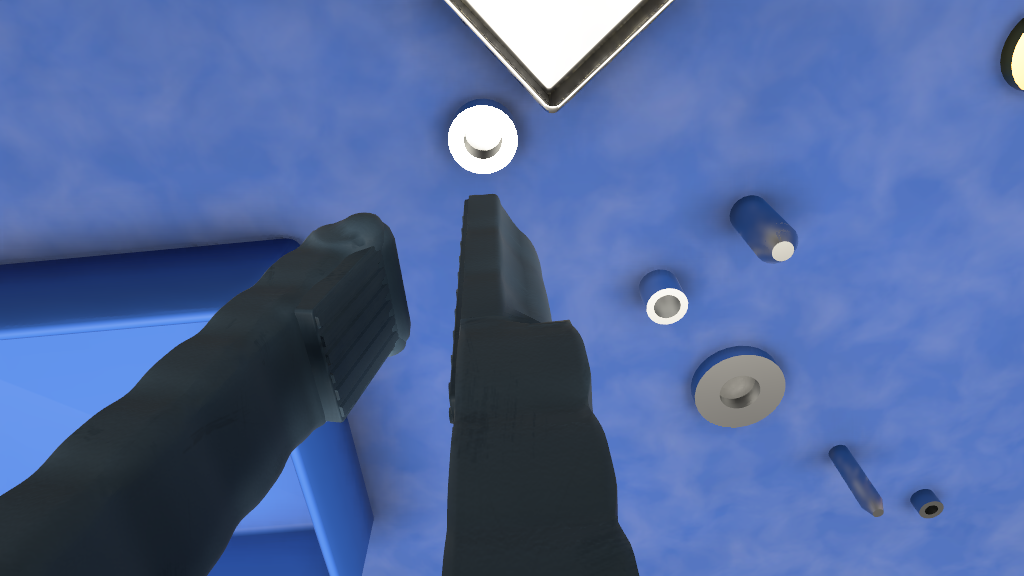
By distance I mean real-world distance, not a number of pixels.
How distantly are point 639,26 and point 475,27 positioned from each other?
3.46 inches

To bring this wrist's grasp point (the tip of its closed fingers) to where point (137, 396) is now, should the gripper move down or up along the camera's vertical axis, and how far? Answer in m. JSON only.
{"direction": "down", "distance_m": 0.029}

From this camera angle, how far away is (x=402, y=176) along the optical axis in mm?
428

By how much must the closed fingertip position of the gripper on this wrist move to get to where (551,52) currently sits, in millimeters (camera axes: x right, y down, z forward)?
(36, -128, 197)

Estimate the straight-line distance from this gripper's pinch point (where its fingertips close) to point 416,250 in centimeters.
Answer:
26.5

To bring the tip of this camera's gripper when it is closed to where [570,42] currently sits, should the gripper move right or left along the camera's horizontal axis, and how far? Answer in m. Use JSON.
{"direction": "right", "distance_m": 0.047}

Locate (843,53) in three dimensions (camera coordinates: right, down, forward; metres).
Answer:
(0.198, -0.140, 0.397)

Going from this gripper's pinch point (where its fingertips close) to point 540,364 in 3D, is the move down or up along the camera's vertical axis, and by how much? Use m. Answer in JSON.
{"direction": "down", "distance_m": 0.022}

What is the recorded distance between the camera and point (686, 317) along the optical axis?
482 millimetres

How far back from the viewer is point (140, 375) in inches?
19.22

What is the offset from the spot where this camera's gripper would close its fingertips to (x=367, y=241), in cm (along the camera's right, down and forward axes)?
(-2.4, -0.2, -2.8)

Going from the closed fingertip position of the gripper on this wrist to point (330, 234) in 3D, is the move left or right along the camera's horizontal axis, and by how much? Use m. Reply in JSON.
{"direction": "left", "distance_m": 0.033}

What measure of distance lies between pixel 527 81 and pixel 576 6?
0.055 metres

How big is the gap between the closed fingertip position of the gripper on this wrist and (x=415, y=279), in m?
0.275

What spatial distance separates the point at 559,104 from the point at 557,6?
57 millimetres

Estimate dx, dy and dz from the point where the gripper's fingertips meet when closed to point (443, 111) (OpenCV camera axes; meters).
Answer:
(-0.030, -0.099, 0.216)

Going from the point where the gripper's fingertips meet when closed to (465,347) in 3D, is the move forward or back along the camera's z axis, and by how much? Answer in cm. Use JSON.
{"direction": "back", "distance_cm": 8.0}

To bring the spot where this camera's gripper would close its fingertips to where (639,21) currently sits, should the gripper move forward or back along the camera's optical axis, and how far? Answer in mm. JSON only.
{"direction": "forward", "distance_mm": 167}

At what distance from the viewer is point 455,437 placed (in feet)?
0.307

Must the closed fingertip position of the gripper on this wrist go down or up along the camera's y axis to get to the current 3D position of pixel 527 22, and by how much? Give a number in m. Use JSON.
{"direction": "up", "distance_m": 0.143}
